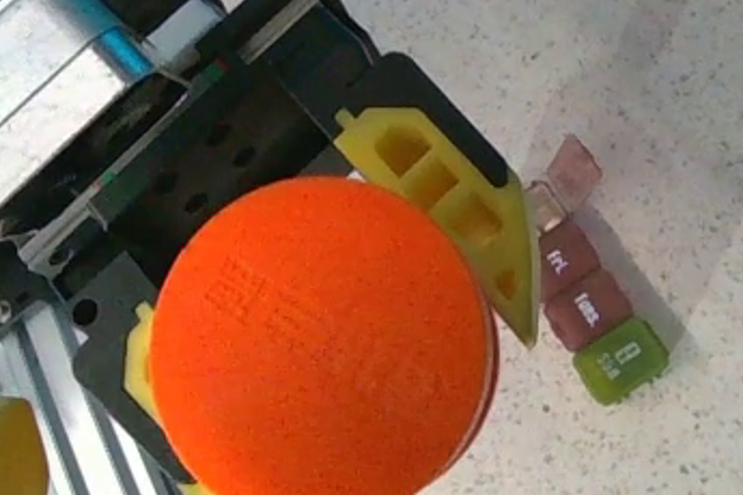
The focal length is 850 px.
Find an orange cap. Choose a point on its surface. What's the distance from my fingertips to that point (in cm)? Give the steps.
Where the fingertips would meet: at (429, 437), depth ≈ 9.3 cm
Orange cap: at (324, 347), depth ≈ 12.0 cm
Ahead = object depth − fingertip depth = 12.0 − 9.3 = 2.7 cm
Right of the fingertips ≈ -1.5 cm
Down from the fingertips ≈ -0.3 cm
Distance = √(ahead² + right² + down²) = √(2.7² + (-1.5)² + (-0.3)²) = 3.1 cm
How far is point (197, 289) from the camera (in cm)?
12.4
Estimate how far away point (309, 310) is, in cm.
12.2
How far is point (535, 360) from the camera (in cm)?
43.9
